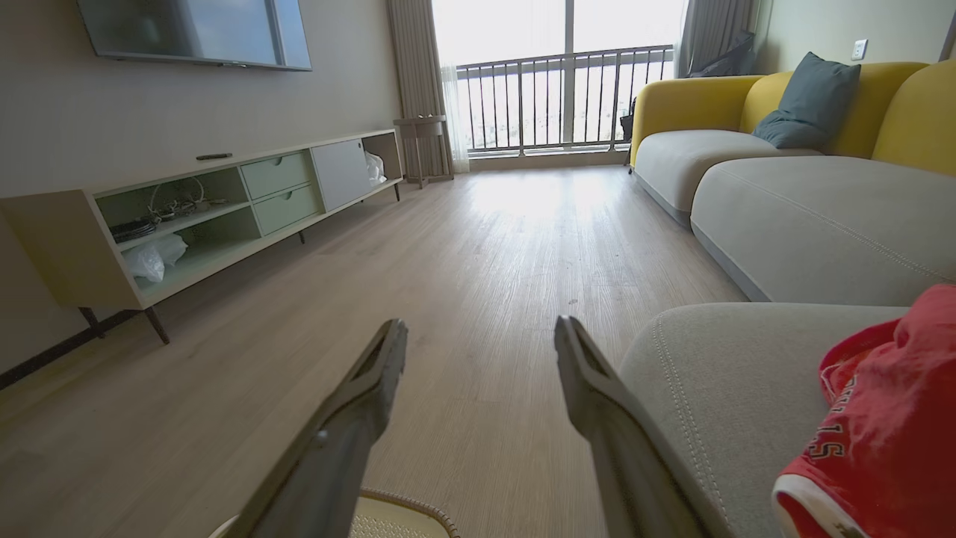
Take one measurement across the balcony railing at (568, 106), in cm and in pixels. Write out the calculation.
Actual size ~ 75.1 cm
Endpoints: (564, 54), (572, 147)
Size in the image = sqrt((572 - 564)**2 + (147 - 54)**2) = 93 px
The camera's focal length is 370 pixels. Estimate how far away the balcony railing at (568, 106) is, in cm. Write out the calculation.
Distance = focal length * actual size / size in the image = 370 * 75.1 / 93 = 298.8 cm
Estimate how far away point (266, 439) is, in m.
0.775
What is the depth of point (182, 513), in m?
0.637
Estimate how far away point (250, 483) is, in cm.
67.7
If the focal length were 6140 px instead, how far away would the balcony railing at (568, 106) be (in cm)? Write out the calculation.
Distance = focal length * actual size / size in the image = 6140 * 75.1 / 93 = 4958.2 cm
